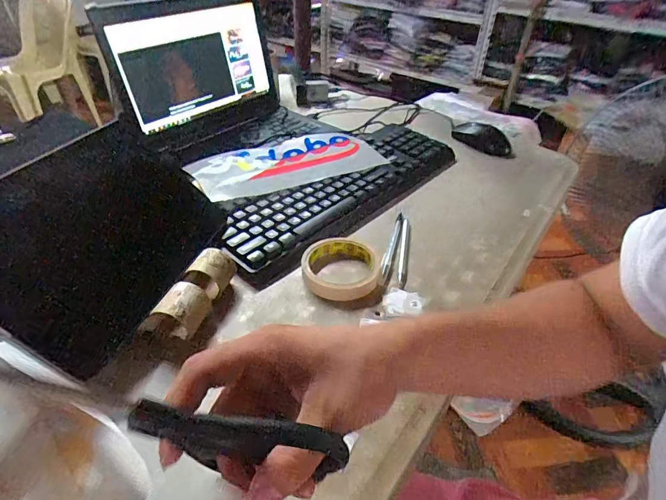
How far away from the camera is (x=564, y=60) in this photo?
233.4 cm

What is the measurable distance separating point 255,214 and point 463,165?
0.384 meters

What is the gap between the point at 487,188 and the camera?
26.18 inches

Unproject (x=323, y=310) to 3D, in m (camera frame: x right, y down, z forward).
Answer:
(-0.010, 0.066, 0.445)

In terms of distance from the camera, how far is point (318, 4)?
2078mm

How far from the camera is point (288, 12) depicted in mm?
2216

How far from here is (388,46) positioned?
263.5 centimetres

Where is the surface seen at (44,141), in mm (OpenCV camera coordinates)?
(-1358, -513, 1932)

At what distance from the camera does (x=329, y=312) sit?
445mm

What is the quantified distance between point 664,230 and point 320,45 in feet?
8.919

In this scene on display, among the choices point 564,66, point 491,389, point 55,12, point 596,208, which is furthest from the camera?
point 564,66

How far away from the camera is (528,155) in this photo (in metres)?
0.751

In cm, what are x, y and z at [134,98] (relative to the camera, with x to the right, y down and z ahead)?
(-29.8, -22.7, 61.4)

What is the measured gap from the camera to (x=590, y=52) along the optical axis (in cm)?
230.8

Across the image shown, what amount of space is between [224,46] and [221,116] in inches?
4.51

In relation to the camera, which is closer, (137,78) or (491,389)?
(491,389)

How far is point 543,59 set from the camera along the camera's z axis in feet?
7.760

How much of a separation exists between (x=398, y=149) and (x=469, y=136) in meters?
0.163

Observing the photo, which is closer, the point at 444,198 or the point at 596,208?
the point at 444,198

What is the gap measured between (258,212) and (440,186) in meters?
0.298

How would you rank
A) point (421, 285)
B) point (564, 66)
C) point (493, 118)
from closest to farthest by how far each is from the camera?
point (421, 285)
point (493, 118)
point (564, 66)

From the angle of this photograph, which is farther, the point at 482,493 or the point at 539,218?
the point at 539,218

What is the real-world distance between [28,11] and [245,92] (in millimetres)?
1870
